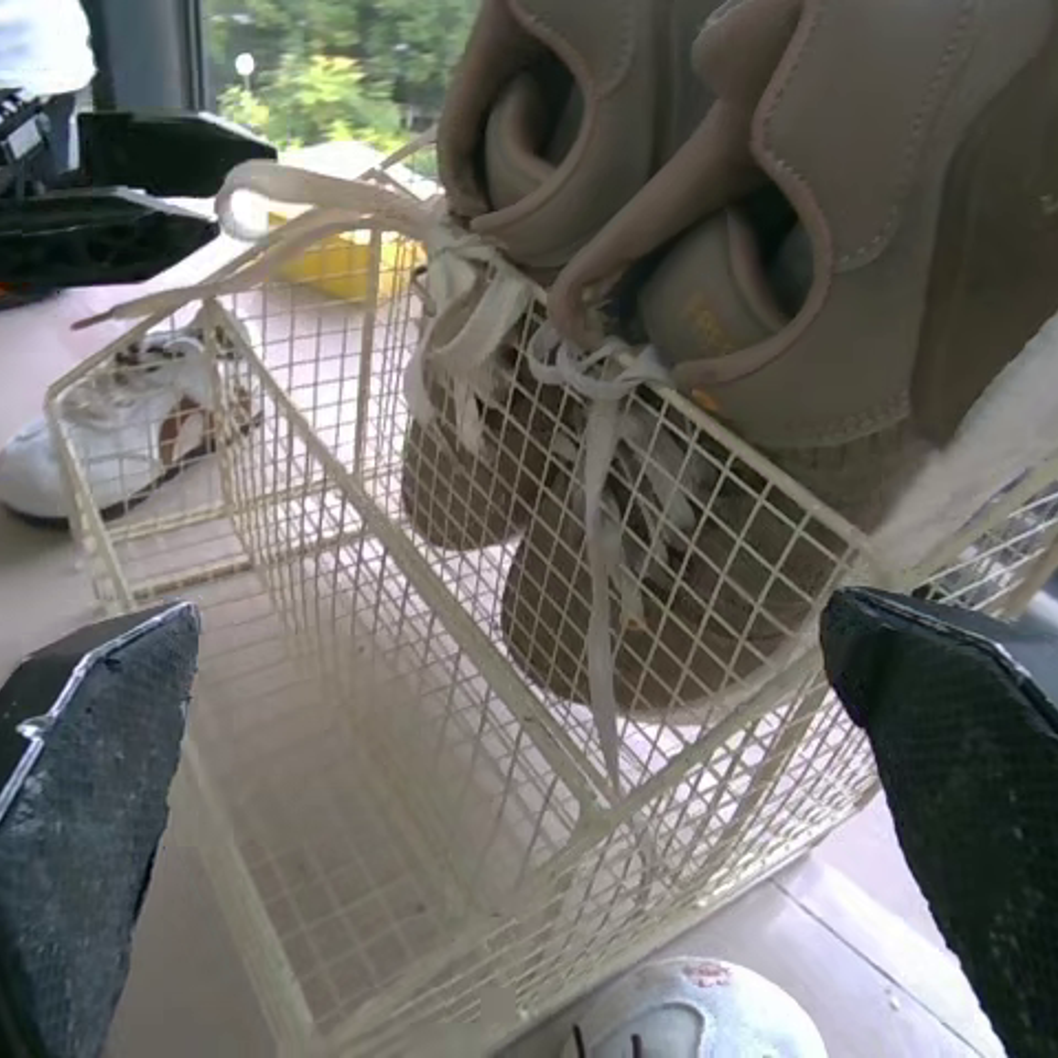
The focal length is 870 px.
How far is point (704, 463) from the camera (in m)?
0.21
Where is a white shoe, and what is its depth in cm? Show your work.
Position in the image: (677, 1008)
Endpoints: (589, 1007), (799, 1007)
Apparent size = 799 - 589 = 210 px
Real size ≈ 6.0 cm
Distance from the camera = focal length · real size / apparent size = 870 · 6.0 / 210 = 24.9 cm
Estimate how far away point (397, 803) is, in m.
0.32
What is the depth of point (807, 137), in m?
0.14
